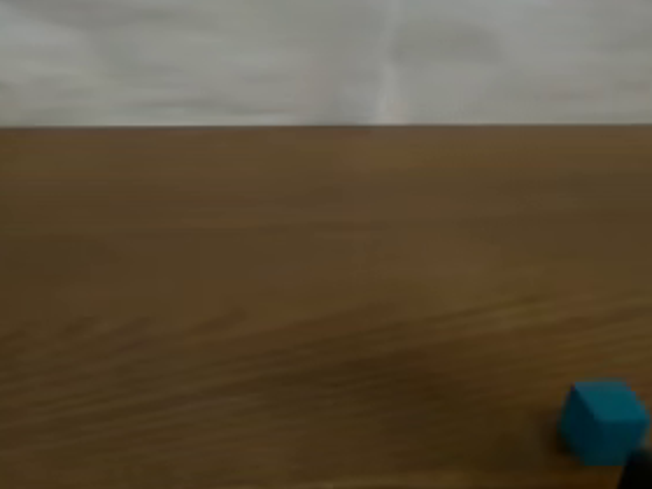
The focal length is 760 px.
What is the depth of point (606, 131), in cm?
70.6
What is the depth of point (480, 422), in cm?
36.0
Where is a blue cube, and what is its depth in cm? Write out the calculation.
Location: (601, 422)
Endpoints: (603, 380), (603, 464)
Apparent span = 464 − 380 = 84 px
Real span ≈ 3.7 cm
Distance from the camera = focal length × real span ÷ apparent span = 760 × 3.7 ÷ 84 = 33.5 cm
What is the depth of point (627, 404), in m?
0.339
